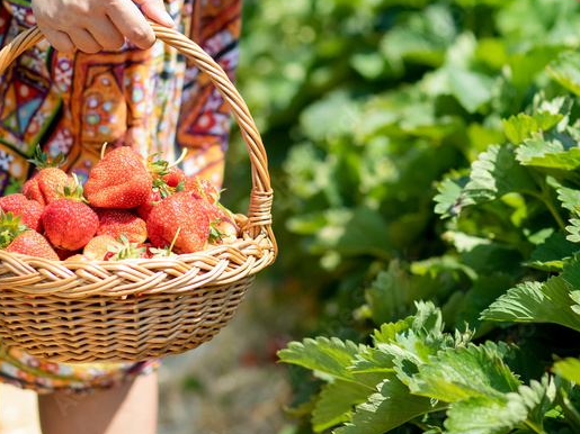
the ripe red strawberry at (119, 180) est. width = 4.9 centimeters.
